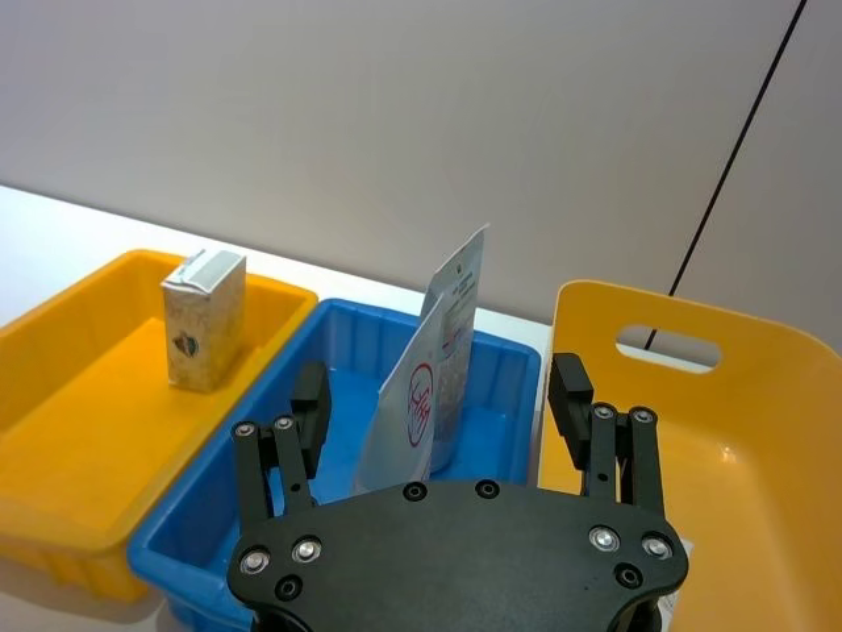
> What depth would a depth sensor at the camera report for the slim tan carton seen at (204, 323)? A rough figure will do.
About 0.34 meters
> What would a ruler say the slim tan carton seen at (204, 323) is, lengthwise? A rough figure will do.
About 0.11 meters
> In the actual world, the tall pale blue-white pouch seen at (428, 382) is how far from the slim tan carton seen at (204, 323)? A rough figure will do.
About 0.18 meters
> From the camera, how far is the tall pale blue-white pouch seen at (428, 382)? A rough figure will do.
About 0.23 meters
